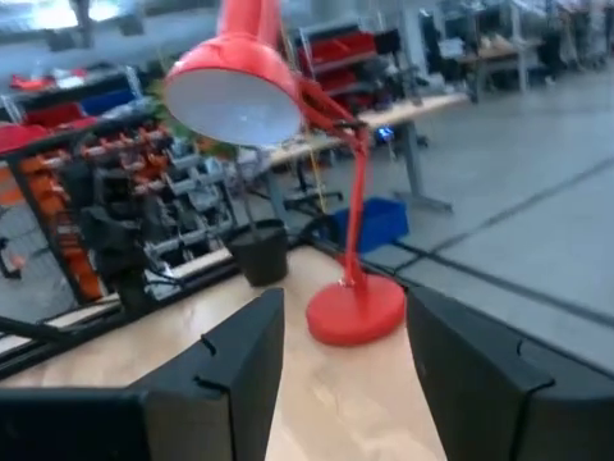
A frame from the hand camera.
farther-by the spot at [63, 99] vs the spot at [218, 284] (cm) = 238
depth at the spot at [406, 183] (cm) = 360
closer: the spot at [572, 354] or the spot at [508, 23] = spot at [572, 354]
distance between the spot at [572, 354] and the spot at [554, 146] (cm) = 376
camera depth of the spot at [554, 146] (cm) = 356
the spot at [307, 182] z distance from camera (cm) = 386
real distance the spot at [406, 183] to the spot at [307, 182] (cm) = 89
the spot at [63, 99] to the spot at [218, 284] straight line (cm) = 315
